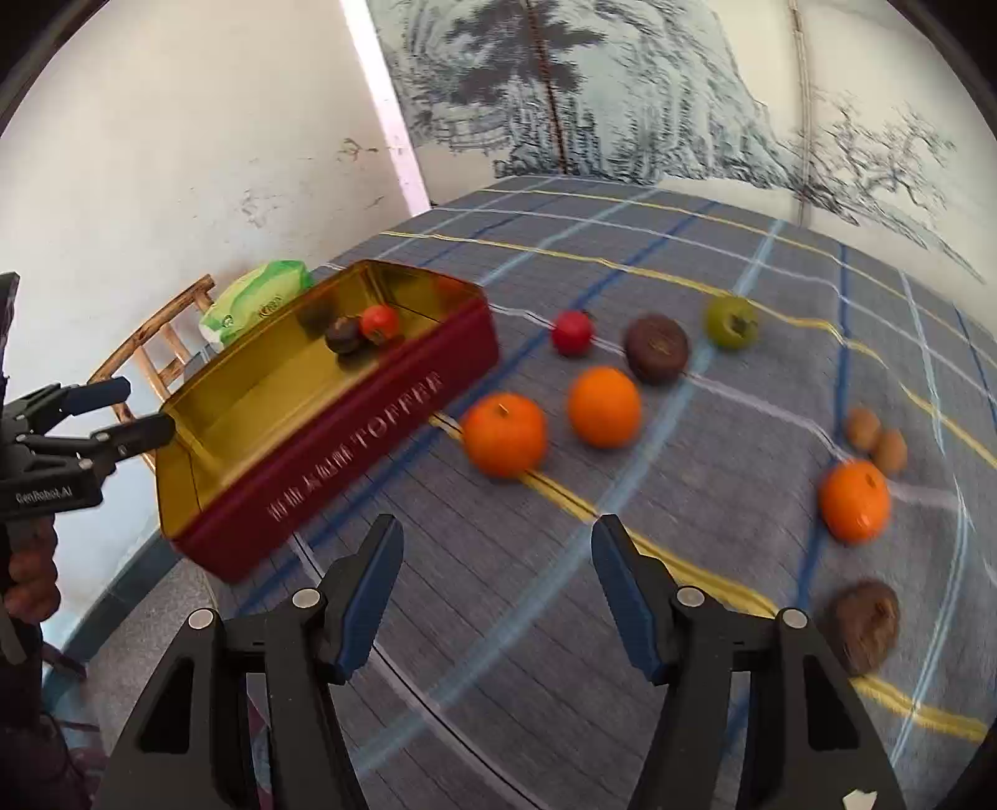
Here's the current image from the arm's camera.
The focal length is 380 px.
**Question:** Can you tell whether the small red tomato @ (x=572, y=333) is broader than 3.6 centimetres? (yes/no)
**Answer:** no

**Question:** How far is the green tomato @ (x=732, y=319) from me, looking through this camera?
**Answer:** 19.8 centimetres

**Question:** What's the depth of the small red tomato @ (x=572, y=333) in this frame?
**Answer:** 22.6 centimetres

**Question:** What is the distance between the camera and the dark brown fruit @ (x=655, y=344)?
**Answer:** 19.8 centimetres

